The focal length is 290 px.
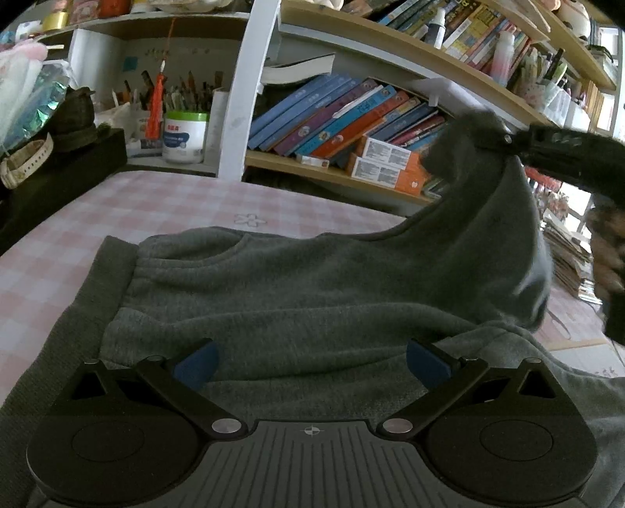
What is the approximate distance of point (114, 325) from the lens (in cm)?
12.7

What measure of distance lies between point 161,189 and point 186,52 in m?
0.476

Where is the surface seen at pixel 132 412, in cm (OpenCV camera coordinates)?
(-4.6, 3.6, 5.7)

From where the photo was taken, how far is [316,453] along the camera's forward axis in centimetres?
5.1

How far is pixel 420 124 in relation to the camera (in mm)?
504

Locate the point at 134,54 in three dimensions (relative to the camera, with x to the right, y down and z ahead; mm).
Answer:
(-475, -569, 501)

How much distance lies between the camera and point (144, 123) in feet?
1.634

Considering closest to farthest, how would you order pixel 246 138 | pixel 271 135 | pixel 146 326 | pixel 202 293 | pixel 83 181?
pixel 146 326 → pixel 202 293 → pixel 83 181 → pixel 246 138 → pixel 271 135

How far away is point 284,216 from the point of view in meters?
0.372

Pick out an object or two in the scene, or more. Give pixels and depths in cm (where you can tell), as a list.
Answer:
- pink checked cloth [164,203]: 32.3 cm
- white can [184,137]: 45.1 cm
- grey sweatshirt [297,297]
- orange tassel [156,106]: 38.3 cm
- dark box [59,168]

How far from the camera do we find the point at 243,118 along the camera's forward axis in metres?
0.399

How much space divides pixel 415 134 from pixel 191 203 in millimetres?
440

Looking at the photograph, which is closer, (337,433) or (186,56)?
(337,433)

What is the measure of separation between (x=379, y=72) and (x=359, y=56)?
60 millimetres

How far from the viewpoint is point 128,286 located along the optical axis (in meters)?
0.161

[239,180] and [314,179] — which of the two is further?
[314,179]

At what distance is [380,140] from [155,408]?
0.567 meters

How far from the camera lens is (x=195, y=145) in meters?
0.470
